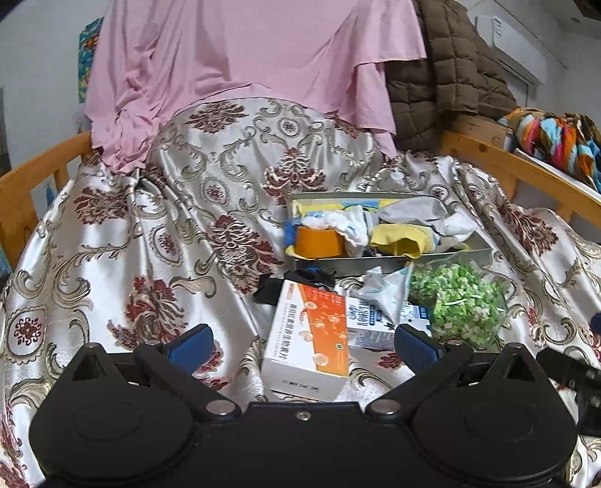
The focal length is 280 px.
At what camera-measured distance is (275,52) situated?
0.866m

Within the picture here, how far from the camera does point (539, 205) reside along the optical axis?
1.733 feet

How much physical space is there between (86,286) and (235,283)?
0.626 ft

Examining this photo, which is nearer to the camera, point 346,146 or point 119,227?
point 119,227

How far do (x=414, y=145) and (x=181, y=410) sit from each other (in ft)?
3.207

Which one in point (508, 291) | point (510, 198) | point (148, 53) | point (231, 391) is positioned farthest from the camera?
point (148, 53)

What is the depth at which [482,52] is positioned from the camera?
68.0 cm

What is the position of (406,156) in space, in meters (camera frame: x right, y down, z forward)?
(0.322, -0.324, 0.803)

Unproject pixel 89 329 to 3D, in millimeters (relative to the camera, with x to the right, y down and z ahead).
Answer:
(-193, 63, 194)

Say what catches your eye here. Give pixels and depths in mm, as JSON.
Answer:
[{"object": "orange-and-white box", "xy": [312, 334], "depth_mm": 265}]

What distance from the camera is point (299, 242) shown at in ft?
1.328

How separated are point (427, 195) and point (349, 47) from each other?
0.647 m

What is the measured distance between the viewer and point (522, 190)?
0.576 metres

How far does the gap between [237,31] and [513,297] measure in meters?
1.161

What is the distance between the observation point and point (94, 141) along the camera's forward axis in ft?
1.930

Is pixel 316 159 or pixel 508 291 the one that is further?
pixel 316 159

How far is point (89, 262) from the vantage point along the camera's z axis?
25.7cm

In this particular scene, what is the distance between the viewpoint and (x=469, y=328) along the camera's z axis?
322mm
